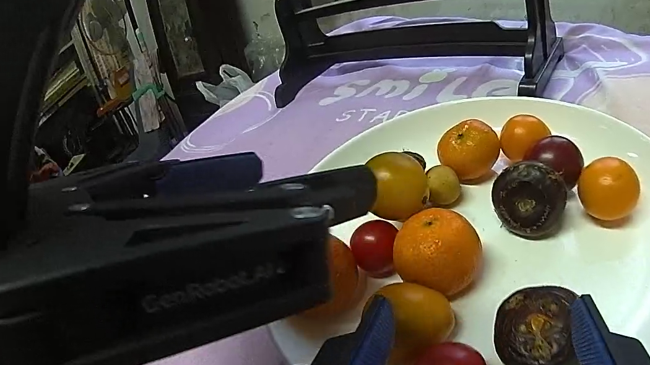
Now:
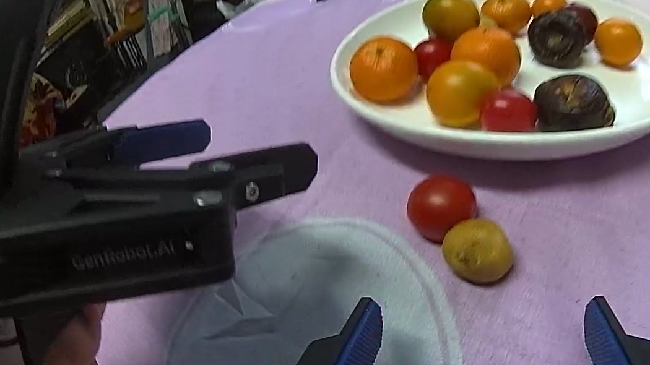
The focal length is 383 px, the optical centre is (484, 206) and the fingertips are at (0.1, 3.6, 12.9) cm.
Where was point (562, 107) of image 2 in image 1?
[529, 357]
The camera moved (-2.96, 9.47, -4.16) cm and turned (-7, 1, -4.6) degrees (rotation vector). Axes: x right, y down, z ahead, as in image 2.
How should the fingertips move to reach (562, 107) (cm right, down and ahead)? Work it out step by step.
Match in image 1: (529, 357)
Lens distortion: small
Without the rotation = (529, 357) rotated by (7, -1, 4.6) degrees = (511, 308)
Shift in y = 308 - 107 = 201 px
Pixels from centre = 308 - 206 = 102 px
Depth = (focal length × move down - pixels from centre × move ahead) / shift = (383 × 9.47 - 102 × (-4.16)) / 201 = (3627.01 - (-424.32)) / 201 = 4051.33 / 201 = 20.2 cm
Right of the camera ≈ 4.3 cm
Down from the camera ≈ -5.4 cm
From the fingertips = (right, down, depth) - fingertips = (4.3, -5.4, 20.2) - (0.1, 3.6, 12.9) = (4.2, -9.0, 7.3) cm
Between the fingers? no
